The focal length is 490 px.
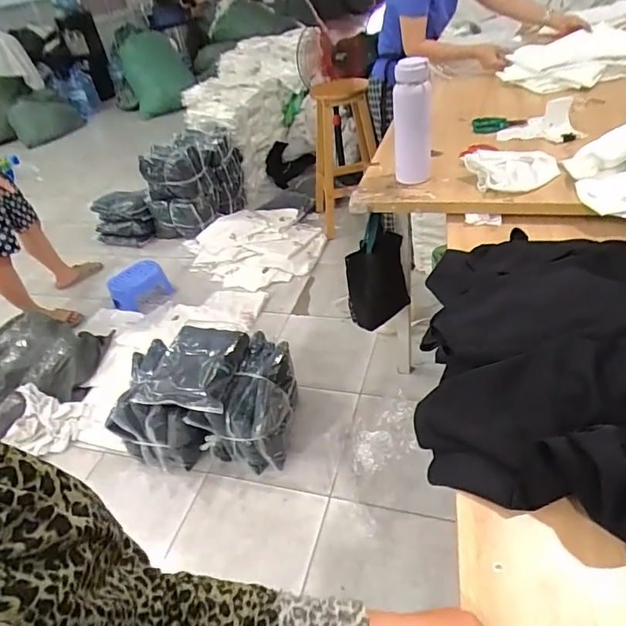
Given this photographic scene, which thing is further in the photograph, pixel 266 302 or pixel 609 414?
pixel 266 302

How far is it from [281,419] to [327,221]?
139.7cm

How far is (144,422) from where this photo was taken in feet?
4.642

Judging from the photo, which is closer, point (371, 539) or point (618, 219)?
point (618, 219)

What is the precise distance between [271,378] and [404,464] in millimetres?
466

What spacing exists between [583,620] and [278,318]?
1.654 m

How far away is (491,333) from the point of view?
733mm

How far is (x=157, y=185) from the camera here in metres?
2.396

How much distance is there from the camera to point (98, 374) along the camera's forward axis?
174.9cm

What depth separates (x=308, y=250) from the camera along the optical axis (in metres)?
2.376

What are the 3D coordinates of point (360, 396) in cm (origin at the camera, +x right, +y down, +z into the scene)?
(16.3, 28.5, 167.7)

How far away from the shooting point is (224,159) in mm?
2528

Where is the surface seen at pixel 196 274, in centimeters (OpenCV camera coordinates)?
(-56.3, -18.5, 237.0)

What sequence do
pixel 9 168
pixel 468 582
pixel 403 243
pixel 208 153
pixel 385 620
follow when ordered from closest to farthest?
pixel 385 620
pixel 468 582
pixel 403 243
pixel 9 168
pixel 208 153

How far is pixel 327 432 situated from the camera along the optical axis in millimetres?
1569

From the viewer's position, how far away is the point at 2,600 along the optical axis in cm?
19.4

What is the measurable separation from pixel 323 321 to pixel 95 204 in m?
1.427

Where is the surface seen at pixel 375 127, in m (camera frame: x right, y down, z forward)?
(0.323, -0.949, 2.510)

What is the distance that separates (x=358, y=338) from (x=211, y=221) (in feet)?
3.672

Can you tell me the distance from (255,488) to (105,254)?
1.761 meters

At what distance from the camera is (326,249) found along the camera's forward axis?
235.4 centimetres

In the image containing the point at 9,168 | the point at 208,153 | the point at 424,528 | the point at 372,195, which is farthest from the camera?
the point at 208,153

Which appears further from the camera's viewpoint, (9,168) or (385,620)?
(9,168)
